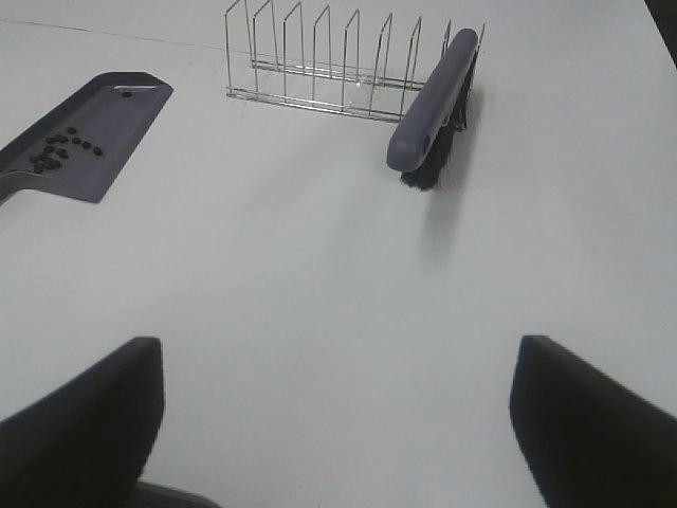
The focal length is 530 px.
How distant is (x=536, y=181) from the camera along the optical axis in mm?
570

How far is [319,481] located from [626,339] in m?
0.271

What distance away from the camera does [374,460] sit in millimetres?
356

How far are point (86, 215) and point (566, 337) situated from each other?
0.438 m

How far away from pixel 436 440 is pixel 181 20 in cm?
68.7

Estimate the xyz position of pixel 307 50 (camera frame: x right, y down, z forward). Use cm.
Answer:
(-4.4, -26.1, 74.7)

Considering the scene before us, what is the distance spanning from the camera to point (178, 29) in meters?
0.767

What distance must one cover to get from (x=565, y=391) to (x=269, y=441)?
0.300 m

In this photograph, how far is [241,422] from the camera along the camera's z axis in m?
0.370

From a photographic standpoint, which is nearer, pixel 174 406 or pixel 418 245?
pixel 174 406

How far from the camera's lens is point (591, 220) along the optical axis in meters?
0.529

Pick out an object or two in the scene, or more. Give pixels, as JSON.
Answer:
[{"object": "wire rack", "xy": [329, 58]}]

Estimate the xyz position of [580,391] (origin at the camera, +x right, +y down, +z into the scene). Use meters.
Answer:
(0.042, 0.027, 0.093)

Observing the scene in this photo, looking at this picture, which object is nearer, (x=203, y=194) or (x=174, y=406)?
(x=174, y=406)

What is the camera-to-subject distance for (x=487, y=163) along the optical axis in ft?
1.929

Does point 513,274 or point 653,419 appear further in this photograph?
point 513,274

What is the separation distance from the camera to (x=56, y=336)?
1.345ft

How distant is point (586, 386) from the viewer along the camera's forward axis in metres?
0.094
